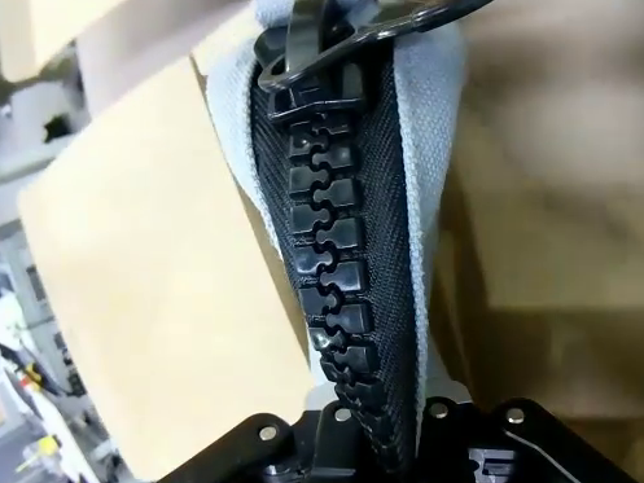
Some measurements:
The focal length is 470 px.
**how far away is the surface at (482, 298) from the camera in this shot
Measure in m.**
0.235 m

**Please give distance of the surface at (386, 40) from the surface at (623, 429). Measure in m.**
0.241 m

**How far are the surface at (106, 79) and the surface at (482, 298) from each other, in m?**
0.357 m

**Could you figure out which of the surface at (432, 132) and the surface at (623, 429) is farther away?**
the surface at (623, 429)

